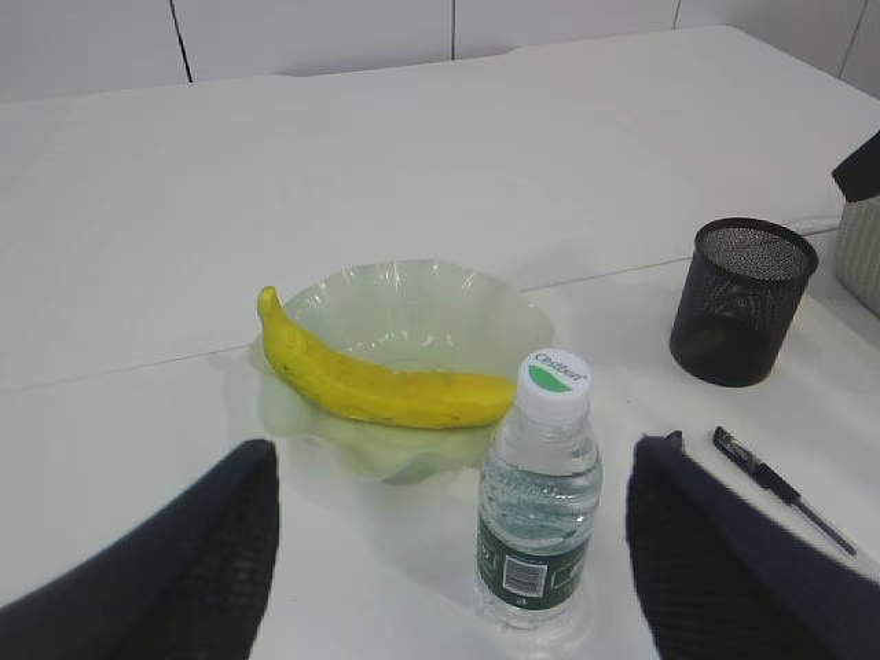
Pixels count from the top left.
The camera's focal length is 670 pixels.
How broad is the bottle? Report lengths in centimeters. 5.6
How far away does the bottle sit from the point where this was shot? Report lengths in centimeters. 31.8
